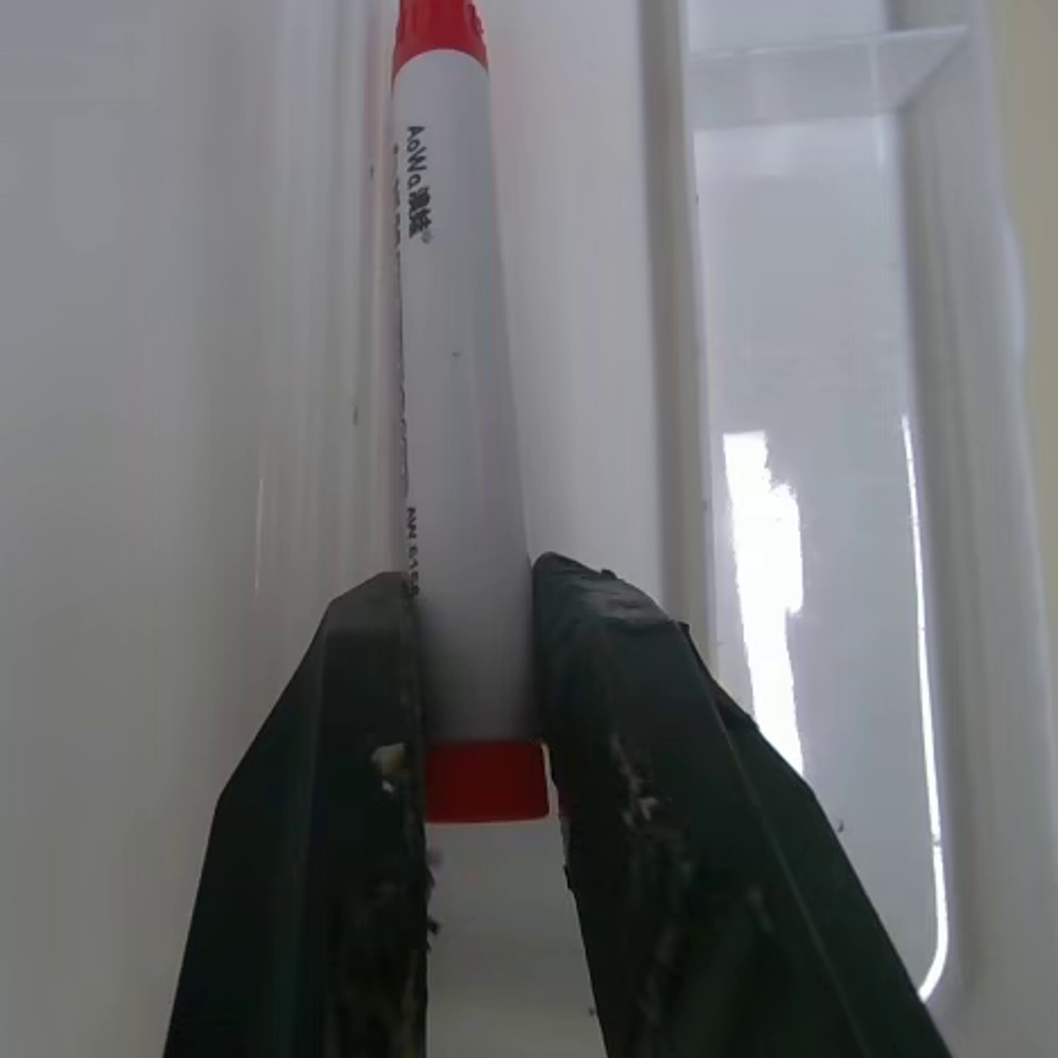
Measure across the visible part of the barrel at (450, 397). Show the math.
True size ~ 1.2 cm
Edge pixels: (402, 401), (511, 393)
Apparent size = sqrt((511 - 402)**2 + (401 - 393)**2) = 109 px
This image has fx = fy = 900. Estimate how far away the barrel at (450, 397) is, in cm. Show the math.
Distance = focal length * true size / apparent size = 900 * 1.2 / 109 = 9.9 cm
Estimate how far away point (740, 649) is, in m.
0.127
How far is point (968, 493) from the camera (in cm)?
12.5
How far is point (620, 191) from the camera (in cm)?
13.8
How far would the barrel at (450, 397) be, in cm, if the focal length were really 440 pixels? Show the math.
Distance = focal length * true size / apparent size = 440 * 1.2 / 109 = 4.8 cm
